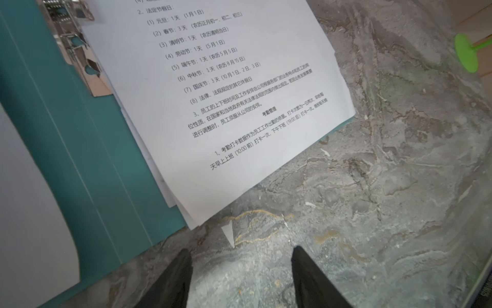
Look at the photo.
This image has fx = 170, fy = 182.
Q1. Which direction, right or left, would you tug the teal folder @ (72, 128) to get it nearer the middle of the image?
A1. right

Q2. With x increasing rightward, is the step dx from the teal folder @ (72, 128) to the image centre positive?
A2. yes

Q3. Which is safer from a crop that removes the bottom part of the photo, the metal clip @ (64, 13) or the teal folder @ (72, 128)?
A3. the metal clip

